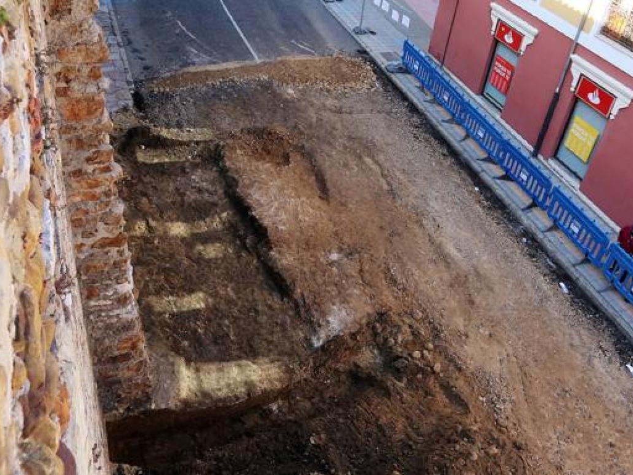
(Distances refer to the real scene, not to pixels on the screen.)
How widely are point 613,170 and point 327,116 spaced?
20.4ft

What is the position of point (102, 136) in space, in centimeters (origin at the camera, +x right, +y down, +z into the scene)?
(-183, -86, 532)

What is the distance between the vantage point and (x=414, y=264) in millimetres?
10308

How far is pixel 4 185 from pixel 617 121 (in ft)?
38.6

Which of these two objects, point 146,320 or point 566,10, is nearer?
point 146,320

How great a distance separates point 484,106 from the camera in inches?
605

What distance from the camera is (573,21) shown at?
12.3 m

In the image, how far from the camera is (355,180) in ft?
40.0

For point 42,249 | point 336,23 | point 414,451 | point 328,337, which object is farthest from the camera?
point 336,23

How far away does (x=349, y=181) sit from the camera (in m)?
12.1

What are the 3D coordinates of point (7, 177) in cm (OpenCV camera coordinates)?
(-94, -18, 189)

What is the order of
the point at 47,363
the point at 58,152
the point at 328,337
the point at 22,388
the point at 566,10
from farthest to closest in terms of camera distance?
the point at 566,10 > the point at 328,337 > the point at 58,152 > the point at 47,363 > the point at 22,388

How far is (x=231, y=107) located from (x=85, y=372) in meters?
11.0

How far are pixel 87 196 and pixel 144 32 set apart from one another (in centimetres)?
1378

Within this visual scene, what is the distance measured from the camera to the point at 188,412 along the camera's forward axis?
23.8 ft

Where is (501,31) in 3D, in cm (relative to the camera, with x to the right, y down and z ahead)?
(431, -479, 1437)

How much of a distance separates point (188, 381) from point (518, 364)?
466 centimetres

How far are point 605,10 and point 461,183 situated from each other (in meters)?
4.16

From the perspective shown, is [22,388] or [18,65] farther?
[18,65]

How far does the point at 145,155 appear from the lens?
12.1 m

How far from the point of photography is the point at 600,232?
10440 mm

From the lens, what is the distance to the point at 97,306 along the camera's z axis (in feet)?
20.0
